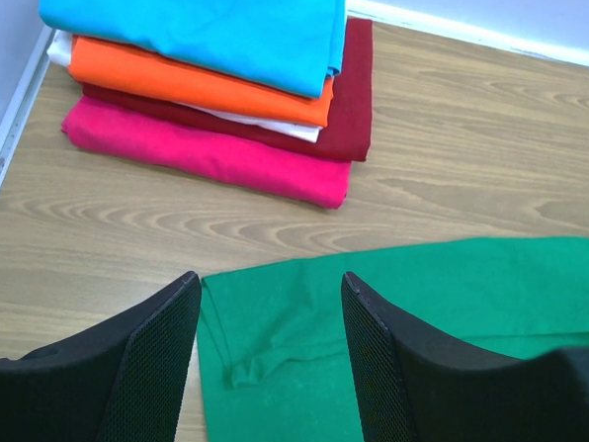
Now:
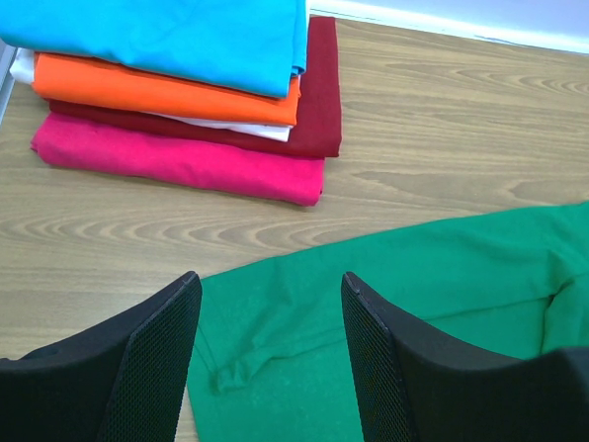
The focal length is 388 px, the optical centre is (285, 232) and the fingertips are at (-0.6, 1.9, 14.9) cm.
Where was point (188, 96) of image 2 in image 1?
[221, 89]
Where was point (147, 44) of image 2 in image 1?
[185, 35]
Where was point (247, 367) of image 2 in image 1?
[262, 365]
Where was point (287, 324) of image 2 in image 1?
[306, 328]
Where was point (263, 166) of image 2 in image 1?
[289, 165]
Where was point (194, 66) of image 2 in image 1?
[229, 60]
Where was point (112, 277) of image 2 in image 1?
[131, 264]
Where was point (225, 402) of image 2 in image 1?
[237, 398]
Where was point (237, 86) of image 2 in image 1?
[271, 83]
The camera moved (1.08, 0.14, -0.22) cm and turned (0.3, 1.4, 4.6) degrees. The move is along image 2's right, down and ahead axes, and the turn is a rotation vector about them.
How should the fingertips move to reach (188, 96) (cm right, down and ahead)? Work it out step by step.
In image 1: (221, 89)
Lens distortion: small
Corrected for the turn = (221, 89) rotated by (-0.3, -1.4, -4.6) degrees = (200, 97)
Shift in x = 200 - 188 = 12 px
Pixels from centre = 200 - 285 = -85 px
Depth = (focal length * move right - pixels from centre * move ahead) / shift = (388 * 1.08 - (-85) * (-0.22)) / 12 = (419.04 - 18.7) / 12 = 400.34 / 12 = 33.4 cm
Right of the camera = (x - centre x) * depth / focal length = (188 - 285) * 33.4 / 388 = -8.3 cm
Down from the camera = (y - centre y) * depth / focal length = (96 - 232) * 33.4 / 388 = -11.7 cm
Offset = (right, down, depth) - fingertips = (-8.3, -11.7, 33.4) - (-0.6, 1.9, 14.9) = (-7.7, -13.6, 18.5) cm
Between the fingers? no
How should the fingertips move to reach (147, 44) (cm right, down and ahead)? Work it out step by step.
In image 1: (185, 35)
Lens distortion: small
Corrected for the turn = (185, 35) rotated by (-0.3, -1.4, -4.6) degrees = (160, 45)
Shift in x = 160 - 147 = 13 px
Pixels from centre = 160 - 285 = -125 px
Depth = (focal length * move right - pixels from centre * move ahead) / shift = (388 * 1.08 - (-125) * (-0.22)) / 13 = (419.04 - 27.5) / 13 = 391.54 / 13 = 30.1 cm
Right of the camera = (x - centre x) * depth / focal length = (147 - 285) * 30.1 / 388 = -10.7 cm
Down from the camera = (y - centre y) * depth / focal length = (44 - 232) * 30.1 / 388 = -14.6 cm
Offset = (right, down, depth) - fingertips = (-10.7, -14.6, 30.1) - (-0.6, 1.9, 14.9) = (-10.1, -16.5, 15.2) cm
Between the fingers? no
